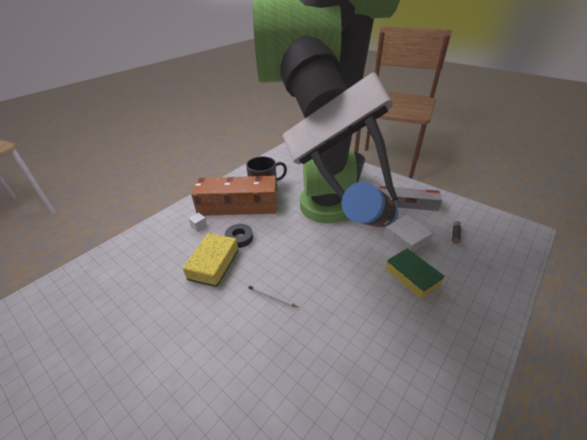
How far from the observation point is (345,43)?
19.44 inches

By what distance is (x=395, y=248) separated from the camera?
741 mm

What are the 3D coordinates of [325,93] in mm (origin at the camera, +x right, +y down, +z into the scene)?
(42, -165, 416)

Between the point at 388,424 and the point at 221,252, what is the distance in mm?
434

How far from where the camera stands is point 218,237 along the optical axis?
72.5 cm

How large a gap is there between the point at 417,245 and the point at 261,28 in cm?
54.2

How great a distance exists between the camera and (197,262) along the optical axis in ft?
2.19

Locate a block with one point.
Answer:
(197, 222)

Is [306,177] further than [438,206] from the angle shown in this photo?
No

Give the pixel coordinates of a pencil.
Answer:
[271, 296]

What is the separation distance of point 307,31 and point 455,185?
199.8cm

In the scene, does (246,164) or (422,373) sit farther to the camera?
(246,164)

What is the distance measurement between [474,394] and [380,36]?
210.1cm

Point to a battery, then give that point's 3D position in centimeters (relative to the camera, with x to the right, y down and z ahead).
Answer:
(456, 232), at (38.6, 2.9, 75.2)

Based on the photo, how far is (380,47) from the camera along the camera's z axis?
204.4 centimetres

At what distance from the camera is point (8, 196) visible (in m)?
2.14

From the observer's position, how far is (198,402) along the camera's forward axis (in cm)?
49.6

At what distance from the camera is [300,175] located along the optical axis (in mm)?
990

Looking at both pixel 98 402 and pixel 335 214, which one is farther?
pixel 335 214

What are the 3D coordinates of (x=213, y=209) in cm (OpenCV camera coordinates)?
(-21.1, -2.8, 83.6)
